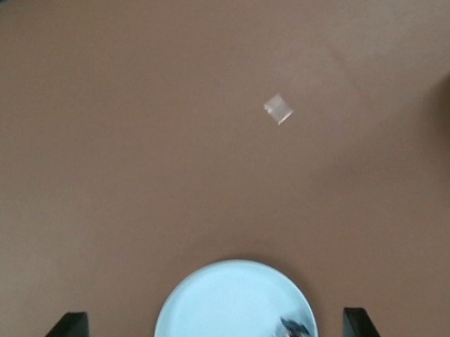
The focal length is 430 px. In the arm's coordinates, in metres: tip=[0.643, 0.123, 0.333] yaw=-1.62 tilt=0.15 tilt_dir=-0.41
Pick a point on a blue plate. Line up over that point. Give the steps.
Blue plate: at (210, 329)
Where the gripper would land: (222, 224)
Offset right in the image ≈ -0.016 m
Offset up in the image ≈ -0.120 m
Image right, in the arm's axes = (cos(yaw), sin(yaw)) = (cos(-1.62), sin(-1.62)) = (-0.049, -0.999)
Image up, in the arm's axes = (-sin(yaw), cos(yaw)) = (0.999, -0.049)
Move = offset right × image right + offset up × image up = -0.016 × (-0.049, -0.999) + (-0.120) × (0.999, -0.049) = (-0.119, 0.022) m
Goal = tip + move = (0.643, 0.123) + (-0.119, 0.022) = (0.524, 0.145) m
Length of the move = √((-0.119)² + 0.022²) = 0.121 m
Lined up before the move (within 0.02 m)? 0.121 ≥ 0.02, so no
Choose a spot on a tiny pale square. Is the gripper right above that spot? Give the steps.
Tiny pale square: at (279, 108)
Where the gripper would land: (222, 224)
Offset right in the image ≈ 0.069 m
Offset up in the image ≈ 0.137 m
Image right, in the arm's axes = (cos(yaw), sin(yaw)) = (cos(-1.62), sin(-1.62)) = (-0.049, -0.999)
Image up, in the arm's axes = (-sin(yaw), cos(yaw)) = (0.999, -0.049)
Move = offset right × image right + offset up × image up = 0.069 × (-0.049, -0.999) + 0.137 × (0.999, -0.049) = (0.133, -0.076) m
Goal = tip + move = (0.643, 0.123) + (0.133, -0.076) = (0.776, 0.047) m
Length of the move = √(0.133² + (-0.076)²) = 0.153 m
Lined up (within 0.02 m)? 0.153 ≥ 0.02, so no
